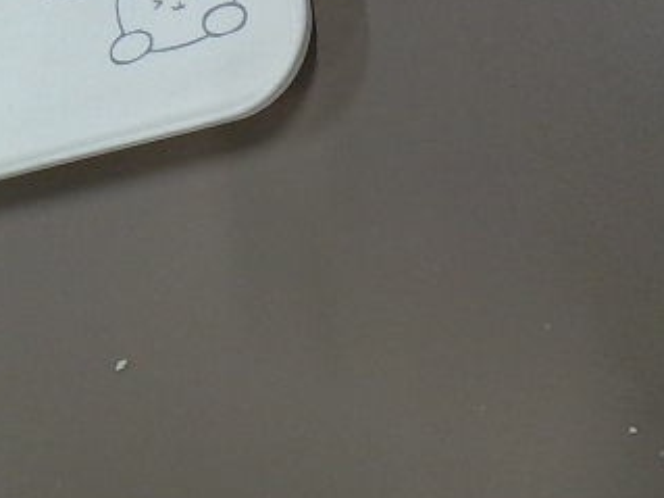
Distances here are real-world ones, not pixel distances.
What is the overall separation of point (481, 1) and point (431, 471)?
16.0 centimetres

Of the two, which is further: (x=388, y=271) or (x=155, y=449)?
(x=155, y=449)

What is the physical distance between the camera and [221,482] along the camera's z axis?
0.354 meters

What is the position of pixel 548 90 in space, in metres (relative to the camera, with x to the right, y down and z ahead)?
(0.071, -0.053, 0.312)

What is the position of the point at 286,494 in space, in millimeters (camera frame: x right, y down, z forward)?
(-15, 86, 342)

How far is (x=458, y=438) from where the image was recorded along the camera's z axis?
1.036 ft

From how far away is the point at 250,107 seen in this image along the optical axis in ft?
1.151

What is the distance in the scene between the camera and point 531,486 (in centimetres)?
30.4

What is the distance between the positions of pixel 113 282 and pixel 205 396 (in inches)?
2.34

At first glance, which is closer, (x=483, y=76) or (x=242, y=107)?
(x=483, y=76)

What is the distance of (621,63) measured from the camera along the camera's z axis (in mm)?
302

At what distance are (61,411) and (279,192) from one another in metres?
0.123

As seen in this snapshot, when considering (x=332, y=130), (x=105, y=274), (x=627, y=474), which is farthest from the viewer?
(x=105, y=274)

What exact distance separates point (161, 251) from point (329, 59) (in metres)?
0.096

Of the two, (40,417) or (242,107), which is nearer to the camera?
(242,107)

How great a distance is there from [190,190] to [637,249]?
0.168 meters

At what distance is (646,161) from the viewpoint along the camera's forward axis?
296 millimetres

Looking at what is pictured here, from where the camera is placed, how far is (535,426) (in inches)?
12.00

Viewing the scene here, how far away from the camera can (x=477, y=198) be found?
32.0 centimetres

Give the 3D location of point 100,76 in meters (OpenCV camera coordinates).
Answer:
(-0.089, -0.068, 0.390)

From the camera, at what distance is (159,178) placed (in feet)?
1.236

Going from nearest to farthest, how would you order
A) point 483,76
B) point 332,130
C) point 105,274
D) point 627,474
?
point 627,474 → point 483,76 → point 332,130 → point 105,274
